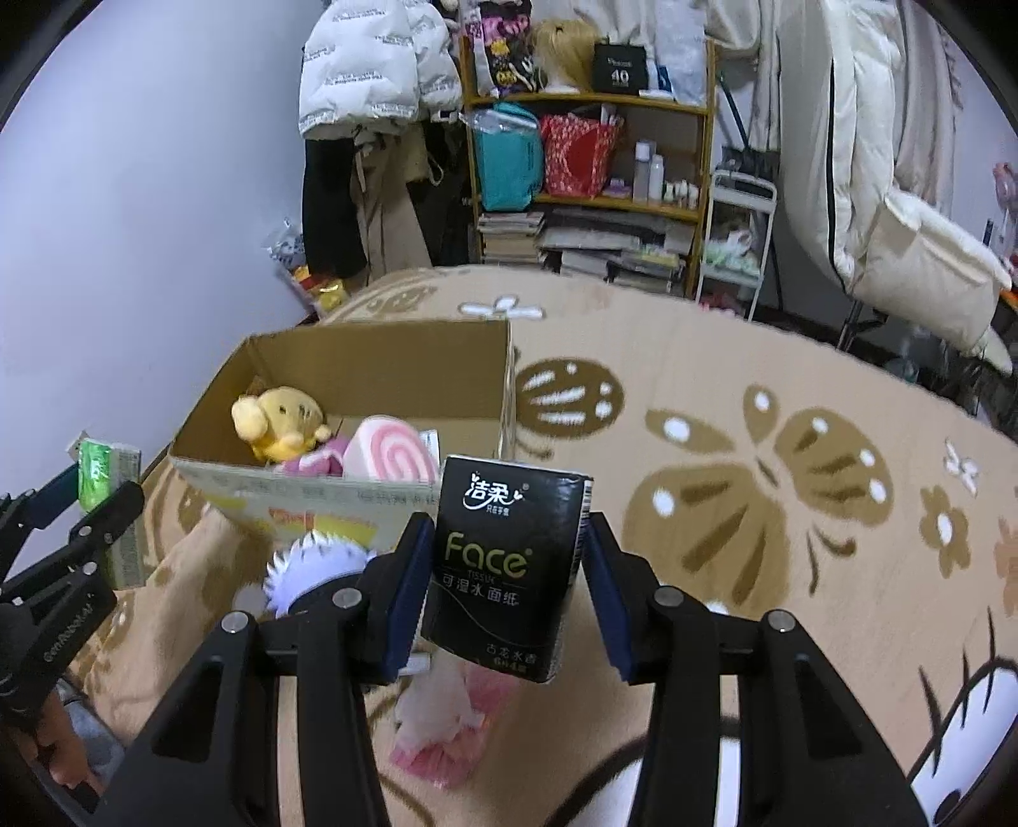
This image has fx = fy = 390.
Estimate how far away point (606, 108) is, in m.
0.80
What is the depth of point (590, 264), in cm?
113.3
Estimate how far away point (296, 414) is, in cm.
29.6
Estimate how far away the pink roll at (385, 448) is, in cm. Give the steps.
Actual span ~ 5.7 cm
Edge pixels: (349, 444), (430, 453)
Apparent span = sqrt((430 - 349)**2 + (453 - 444)**2) = 81 px
Distance from the camera = focal length * actual span / apparent span = 390 * 5.7 / 81 = 27.4 cm
